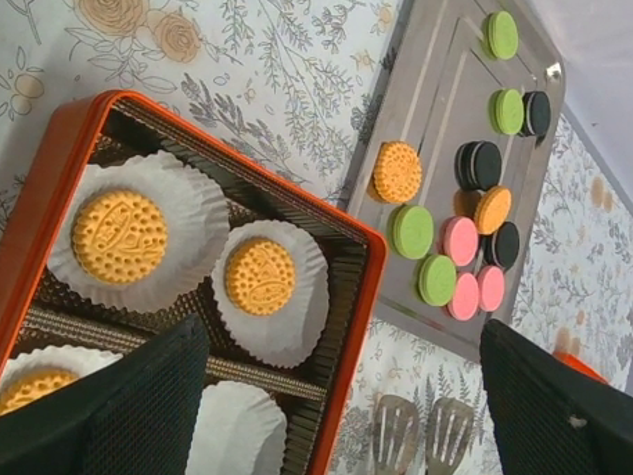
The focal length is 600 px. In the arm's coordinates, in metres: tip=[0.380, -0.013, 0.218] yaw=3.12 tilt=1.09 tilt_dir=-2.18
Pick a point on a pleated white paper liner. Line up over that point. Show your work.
Pleated white paper liner: pixel (279, 337)
Going straight down, the gripper lands at: (50, 276)
Error right in the image ~ 0.142 m
Error up in the image ~ -0.048 m
Image right, in the arm's axes = (cos(yaw), sin(yaw)) = (cos(3.12), sin(3.12)) = (-1.000, 0.022)
Image up, in the arm's axes = (-sin(yaw), cos(yaw)) = (-0.022, -1.000)
Move = error right * image right + error up * image up = 0.142 * (-1.000, 0.022) + (-0.048) * (-0.022, -1.000) = (-0.141, 0.051) m
Target = tip + move = (0.380, -0.013) + (-0.141, 0.051) = (0.239, 0.038) m
Length of the move = sqrt((-0.141)**2 + 0.051**2) = 0.150 m
Already lined up (within 0.02 m)? 0.150 >= 0.02, so no
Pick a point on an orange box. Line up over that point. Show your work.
Orange box: pixel (29, 313)
Going straight down, the gripper lands at: (50, 276)
Error right in the image ~ -0.020 m
Error up in the image ~ -0.012 m
Image right, in the arm's axes = (cos(yaw), sin(yaw)) = (cos(3.12), sin(3.12)) = (-1.000, 0.022)
Image up, in the arm's axes = (-sin(yaw), cos(yaw)) = (-0.022, -1.000)
Move = error right * image right + error up * image up = -0.020 * (-1.000, 0.022) + (-0.012) * (-0.022, -1.000) = (0.020, 0.012) m
Target = tip + move = (0.380, -0.013) + (0.020, 0.012) = (0.400, -0.001) m
Length of the move = sqrt(0.020**2 + 0.012**2) = 0.023 m
Already lined up (within 0.02 m)? 0.023 >= 0.02, so no
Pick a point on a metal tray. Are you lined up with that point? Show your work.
Metal tray: pixel (446, 76)
Going straight down, the gripper lands at: (50, 276)
Error right in the image ~ 0.332 m
Error up in the image ~ 0.154 m
Image right, in the arm's axes = (cos(yaw), sin(yaw)) = (cos(3.12), sin(3.12)) = (-1.000, 0.022)
Image up, in the arm's axes = (-sin(yaw), cos(yaw)) = (-0.022, -1.000)
Move = error right * image right + error up * image up = 0.332 * (-1.000, 0.022) + 0.154 * (-0.022, -1.000) = (-0.335, -0.147) m
Target = tip + move = (0.380, -0.013) + (-0.335, -0.147) = (0.045, -0.160) m
Length of the move = sqrt((-0.335)**2 + (-0.147)**2) = 0.366 m
Lined up (within 0.02 m)? 0.366 >= 0.02, so no
